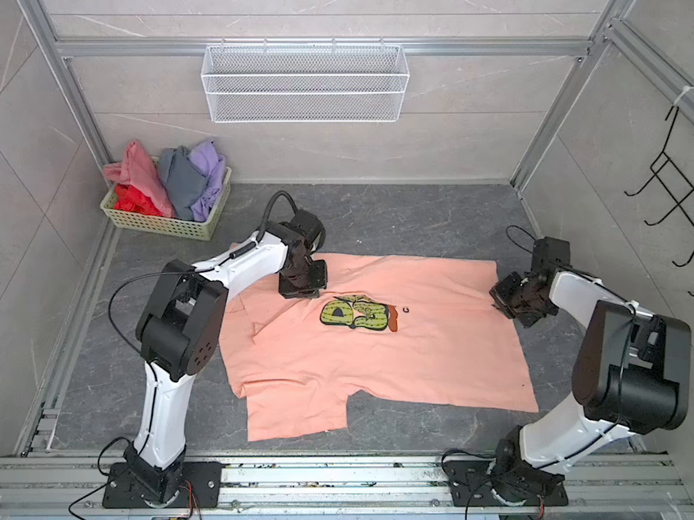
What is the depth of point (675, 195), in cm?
76.3
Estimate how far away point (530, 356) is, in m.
0.91
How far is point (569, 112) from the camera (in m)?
1.05
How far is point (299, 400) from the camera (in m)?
0.85
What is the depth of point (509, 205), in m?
1.19
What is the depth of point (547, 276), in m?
0.71
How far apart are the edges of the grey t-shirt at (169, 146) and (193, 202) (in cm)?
18.3
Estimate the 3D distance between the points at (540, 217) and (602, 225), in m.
0.25
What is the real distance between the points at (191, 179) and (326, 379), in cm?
57.2
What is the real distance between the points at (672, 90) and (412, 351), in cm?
67.8
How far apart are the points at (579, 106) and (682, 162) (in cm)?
32.7
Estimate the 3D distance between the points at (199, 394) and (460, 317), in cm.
59.8
